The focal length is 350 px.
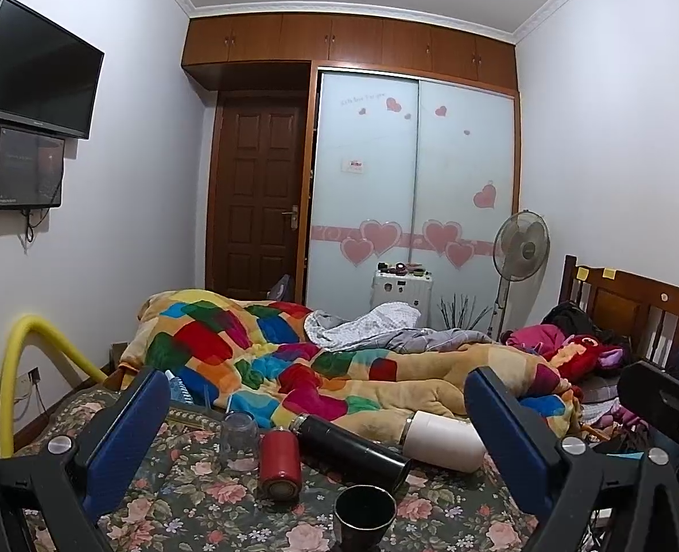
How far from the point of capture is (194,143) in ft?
8.788

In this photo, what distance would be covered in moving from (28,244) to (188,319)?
80.5cm

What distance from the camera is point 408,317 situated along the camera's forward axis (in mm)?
1317

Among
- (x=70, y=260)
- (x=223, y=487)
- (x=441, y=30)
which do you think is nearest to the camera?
(x=223, y=487)

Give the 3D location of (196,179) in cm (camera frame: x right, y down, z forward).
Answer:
(-123.6, -84.0, 281.5)

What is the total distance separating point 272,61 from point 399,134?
105.3 cm

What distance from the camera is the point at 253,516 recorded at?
1.297ft

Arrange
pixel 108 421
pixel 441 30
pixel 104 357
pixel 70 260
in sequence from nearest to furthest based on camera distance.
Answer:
1. pixel 108 421
2. pixel 70 260
3. pixel 104 357
4. pixel 441 30

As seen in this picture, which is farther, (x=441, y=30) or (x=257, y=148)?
(x=257, y=148)

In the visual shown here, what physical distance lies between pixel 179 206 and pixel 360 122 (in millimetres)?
1536

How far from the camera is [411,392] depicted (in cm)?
89.2

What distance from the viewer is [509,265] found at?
1905 mm

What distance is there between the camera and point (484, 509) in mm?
413

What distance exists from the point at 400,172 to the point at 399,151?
146mm

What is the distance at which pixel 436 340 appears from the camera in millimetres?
1068

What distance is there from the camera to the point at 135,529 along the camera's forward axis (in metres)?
0.320

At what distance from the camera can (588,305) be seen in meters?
1.421

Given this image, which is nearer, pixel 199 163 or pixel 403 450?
pixel 403 450

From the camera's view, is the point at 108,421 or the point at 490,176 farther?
the point at 490,176

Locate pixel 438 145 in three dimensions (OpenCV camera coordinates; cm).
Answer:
(70.3, -91.2, 229.7)

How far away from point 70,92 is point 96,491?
5.360 ft

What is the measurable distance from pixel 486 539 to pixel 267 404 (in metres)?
0.609

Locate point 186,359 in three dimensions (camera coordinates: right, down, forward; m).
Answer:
(-0.406, 0.226, 0.862)
